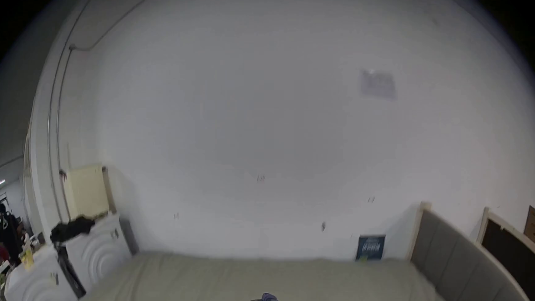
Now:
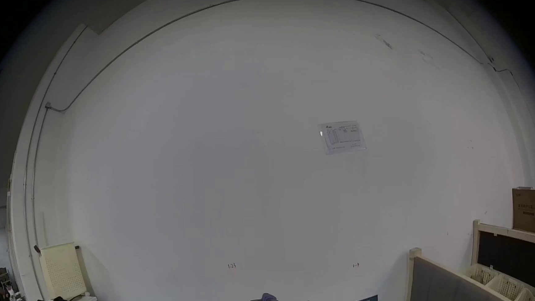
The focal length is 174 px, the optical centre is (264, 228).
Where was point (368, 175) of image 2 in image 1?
[394, 125]
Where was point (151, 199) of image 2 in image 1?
[191, 115]
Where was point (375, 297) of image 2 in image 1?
[382, 238]
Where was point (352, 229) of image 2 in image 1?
[372, 167]
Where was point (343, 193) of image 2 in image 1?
[370, 134]
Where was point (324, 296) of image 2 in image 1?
[338, 222]
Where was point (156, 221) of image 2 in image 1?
[193, 136]
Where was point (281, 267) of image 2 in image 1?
[305, 186]
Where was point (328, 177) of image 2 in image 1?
[358, 118]
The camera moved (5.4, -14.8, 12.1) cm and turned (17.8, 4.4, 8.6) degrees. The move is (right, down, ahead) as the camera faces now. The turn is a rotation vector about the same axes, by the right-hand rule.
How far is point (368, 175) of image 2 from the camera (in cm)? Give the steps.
Match in image 1: (394, 125)
Lens distortion: too large to triangulate
Estimated depth ≈ 74.1 cm
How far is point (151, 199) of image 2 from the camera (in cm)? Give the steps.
Match in image 1: (191, 115)
Lens distortion: too large to triangulate
Estimated depth ≈ 85.3 cm
